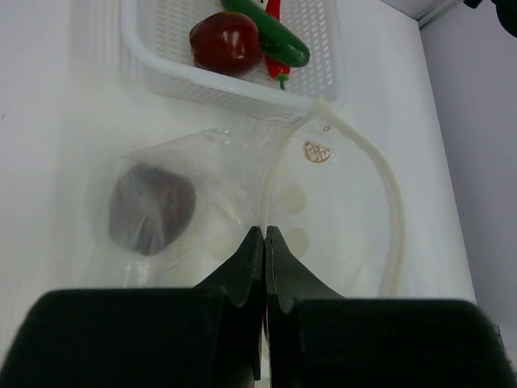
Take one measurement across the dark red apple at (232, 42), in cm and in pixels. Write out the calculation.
True size ≈ 8.0 cm
Edges: (191, 49), (259, 39)
Size in the image = √((259 − 191)² + (49 − 39)²) = 69 px
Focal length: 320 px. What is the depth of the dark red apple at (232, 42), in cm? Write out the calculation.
Depth = focal length × true size / size in the image = 320 × 8.0 / 69 = 37.1 cm
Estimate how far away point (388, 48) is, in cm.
66.4
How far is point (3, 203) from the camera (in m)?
0.281
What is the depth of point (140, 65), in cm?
37.8
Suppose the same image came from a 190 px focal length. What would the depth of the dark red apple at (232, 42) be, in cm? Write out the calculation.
Depth = focal length × true size / size in the image = 190 × 8.0 / 69 = 22.0 cm
